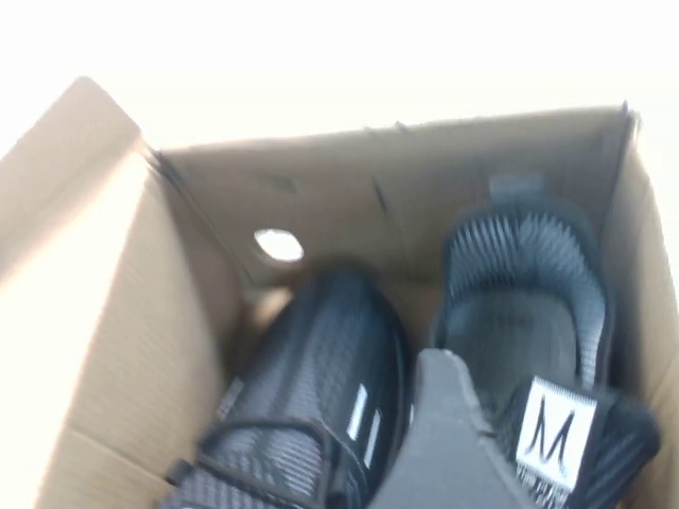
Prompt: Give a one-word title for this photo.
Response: Footwear

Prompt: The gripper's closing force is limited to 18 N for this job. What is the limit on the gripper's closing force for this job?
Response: The closing force is limited to 18 N.

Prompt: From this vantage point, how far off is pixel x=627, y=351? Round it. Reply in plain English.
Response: 10 inches from the camera.

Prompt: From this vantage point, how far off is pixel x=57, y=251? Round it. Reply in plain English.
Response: 12 inches.

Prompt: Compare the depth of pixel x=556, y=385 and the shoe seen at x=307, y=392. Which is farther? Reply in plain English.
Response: I'd go with the shoe seen at x=307, y=392.

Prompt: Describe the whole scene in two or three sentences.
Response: An open cardboard box holds a pair of dark shoes with ribbed or mesh-like fabric, seen from above. A grey gripper finger reaches in from the bottom edge, near a dark strap with a white patch marked with a black M-like shape. The surroundings are very bright and washed out.

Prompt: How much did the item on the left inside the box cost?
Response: Can't tell from the photo.

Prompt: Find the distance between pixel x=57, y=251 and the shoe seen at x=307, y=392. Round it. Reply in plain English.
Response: Somewhere around 5 inches.

